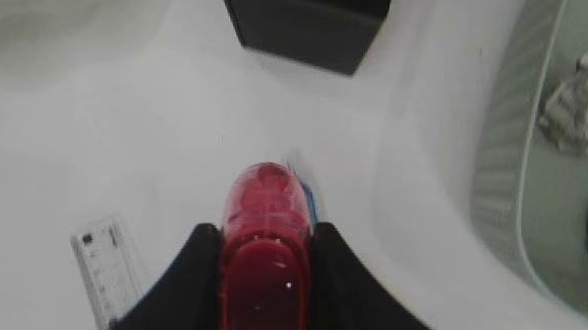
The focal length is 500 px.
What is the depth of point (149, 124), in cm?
30.7
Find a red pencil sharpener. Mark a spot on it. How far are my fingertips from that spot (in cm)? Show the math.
Where the fingertips would meet: pixel (260, 237), depth ≈ 12.1 cm
Red pencil sharpener: pixel (264, 264), depth ≈ 10.2 cm
Ahead = object depth − fingertip depth = 10.2 − 12.1 = -1.9 cm
Right of the fingertips ≈ 0.1 cm
Down from the fingertips ≈ 0.1 cm
Distance = √(ahead² + right² + down²) = √((-1.9)² + 0.1² + 0.1²) = 1.9 cm
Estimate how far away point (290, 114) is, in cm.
30.2
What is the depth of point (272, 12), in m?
0.223
